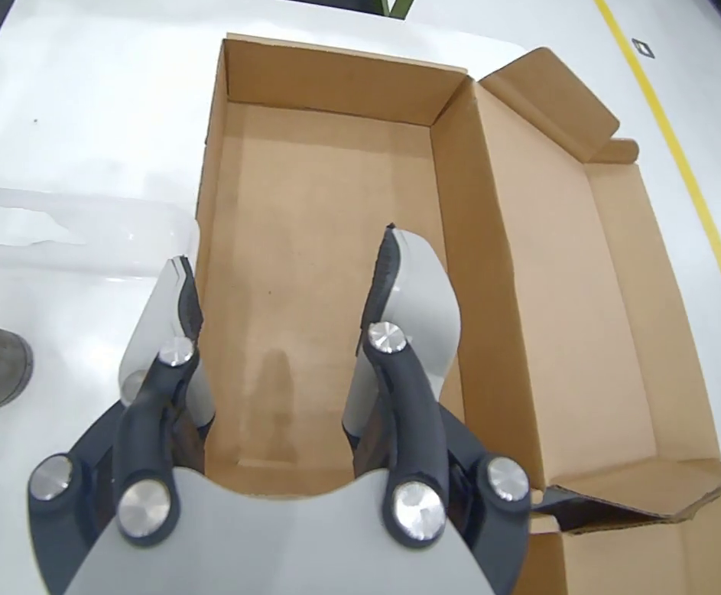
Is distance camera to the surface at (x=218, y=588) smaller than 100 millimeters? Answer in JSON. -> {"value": true}
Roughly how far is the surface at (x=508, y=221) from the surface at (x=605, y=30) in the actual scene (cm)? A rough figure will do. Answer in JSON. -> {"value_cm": 226}
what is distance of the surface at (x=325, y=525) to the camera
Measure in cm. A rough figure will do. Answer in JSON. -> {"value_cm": 6}
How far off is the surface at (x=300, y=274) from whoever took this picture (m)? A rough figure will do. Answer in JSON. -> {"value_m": 0.29}
